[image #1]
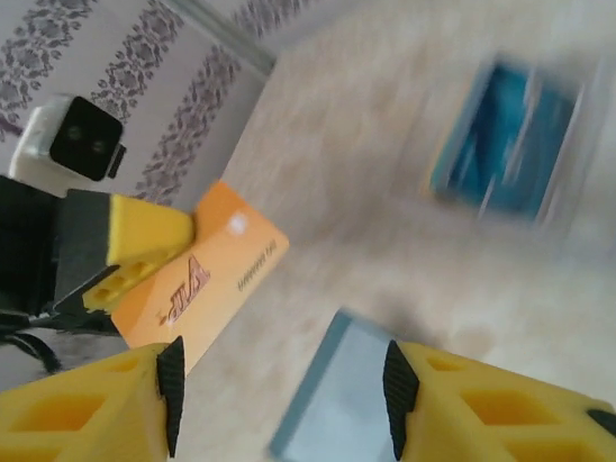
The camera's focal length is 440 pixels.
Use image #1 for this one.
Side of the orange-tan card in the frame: left.
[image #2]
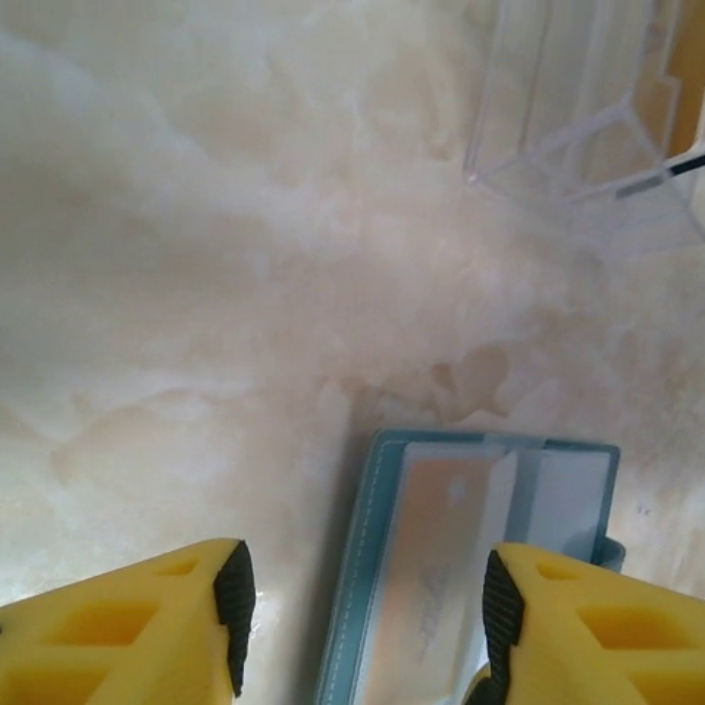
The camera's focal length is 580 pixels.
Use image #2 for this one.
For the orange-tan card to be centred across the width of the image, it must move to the left.
